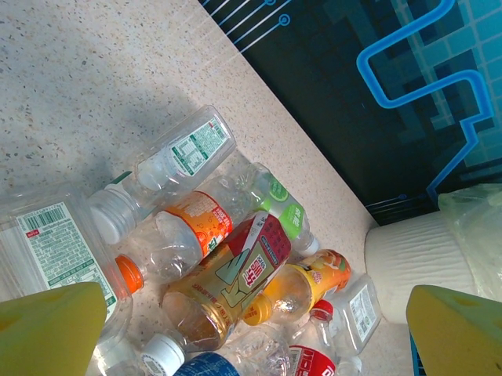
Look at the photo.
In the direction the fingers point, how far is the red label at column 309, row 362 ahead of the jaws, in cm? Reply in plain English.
Measured along the approach axis, the fingertips are short of the red label at column 309, row 362 by 14.7 centimeters.
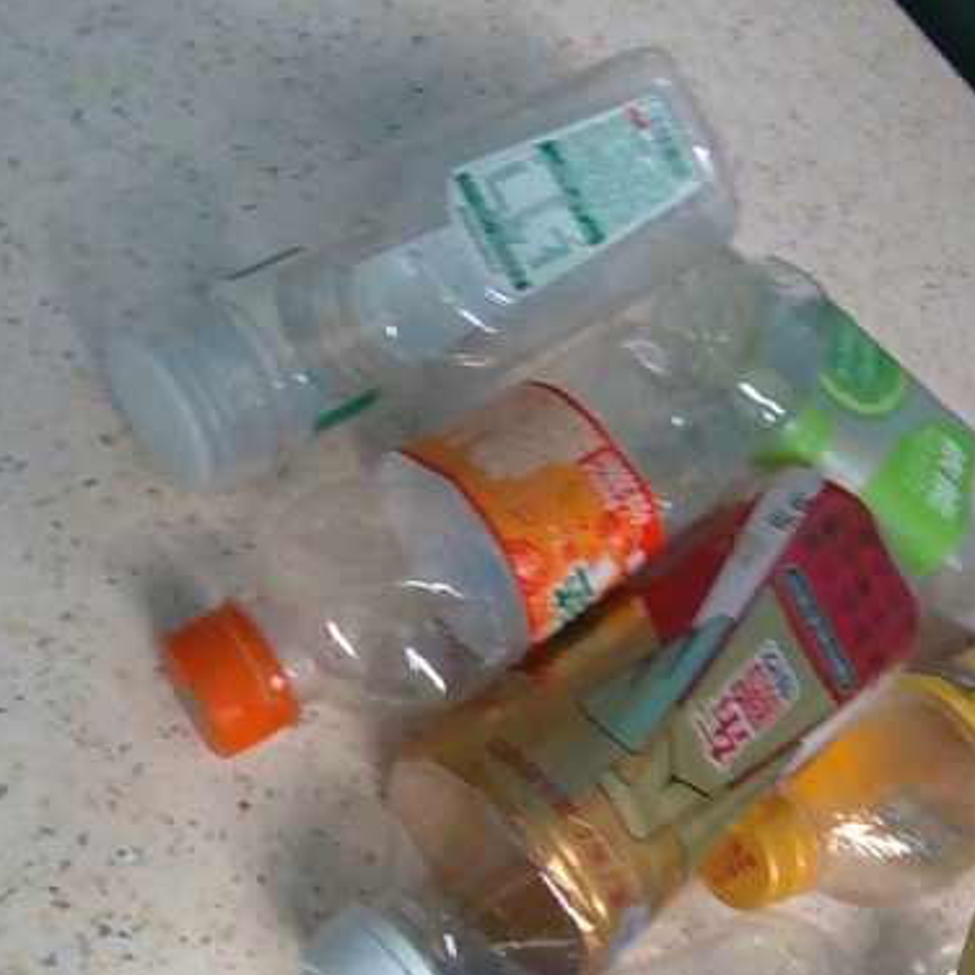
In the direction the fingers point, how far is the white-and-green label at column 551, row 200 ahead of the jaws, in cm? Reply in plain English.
Measured along the approach axis, the fingertips are short of the white-and-green label at column 551, row 200 by 18.0 centimeters.
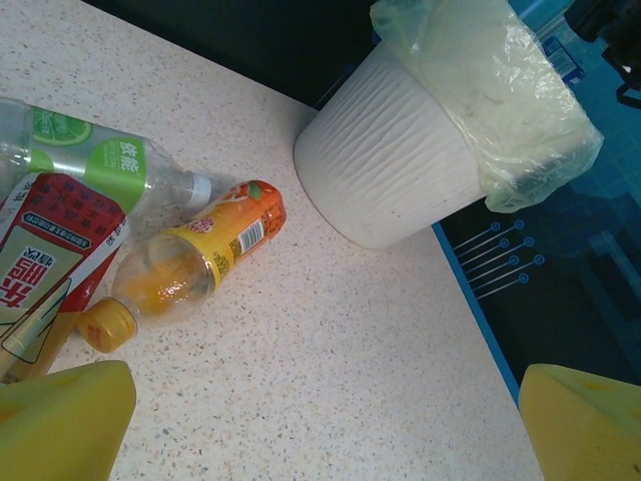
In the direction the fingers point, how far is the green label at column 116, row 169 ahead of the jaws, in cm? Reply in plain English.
Measured along the approach axis, the fingertips are short of the green label at column 116, row 169 by 19.7 centimeters.
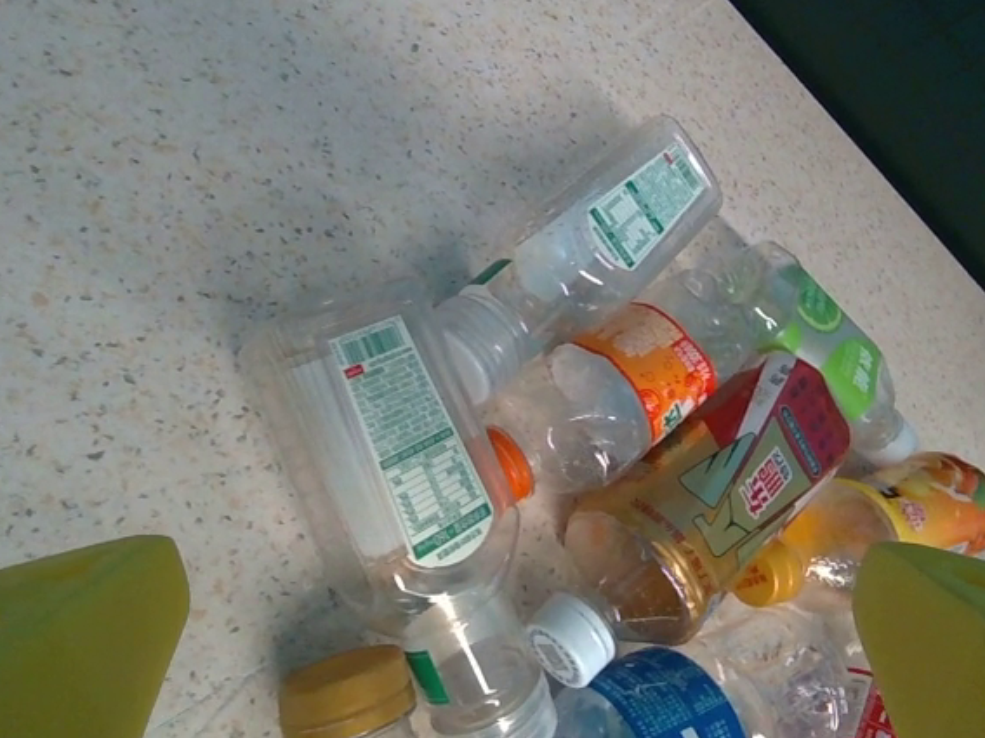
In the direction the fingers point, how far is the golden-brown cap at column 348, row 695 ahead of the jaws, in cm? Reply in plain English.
Measured along the approach axis, the fingertips are short of the golden-brown cap at column 348, row 695 by 5.6 centimeters.
